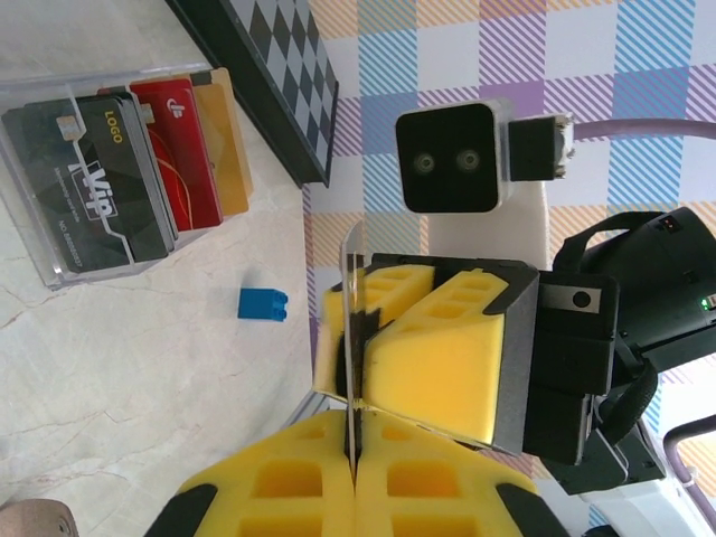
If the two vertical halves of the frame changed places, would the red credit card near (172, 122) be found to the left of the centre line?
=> no
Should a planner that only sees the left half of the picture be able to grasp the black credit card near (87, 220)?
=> yes
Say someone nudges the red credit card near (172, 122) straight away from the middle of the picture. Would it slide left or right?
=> left
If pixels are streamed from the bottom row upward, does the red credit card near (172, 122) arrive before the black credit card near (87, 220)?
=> no
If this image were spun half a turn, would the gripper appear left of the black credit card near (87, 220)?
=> yes
